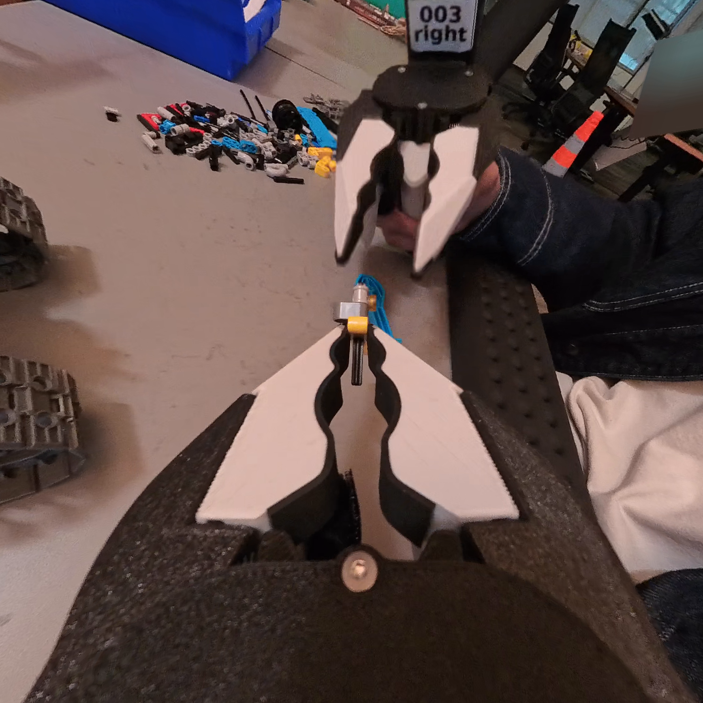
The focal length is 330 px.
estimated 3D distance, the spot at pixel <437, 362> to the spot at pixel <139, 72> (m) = 0.44
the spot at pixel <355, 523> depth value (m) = 0.17
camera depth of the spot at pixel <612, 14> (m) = 4.50
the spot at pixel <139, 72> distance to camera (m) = 0.37
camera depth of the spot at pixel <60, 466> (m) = 0.15
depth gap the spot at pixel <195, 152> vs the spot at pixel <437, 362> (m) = 0.05
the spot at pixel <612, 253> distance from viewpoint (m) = 0.33
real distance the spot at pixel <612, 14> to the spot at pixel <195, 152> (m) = 7.19
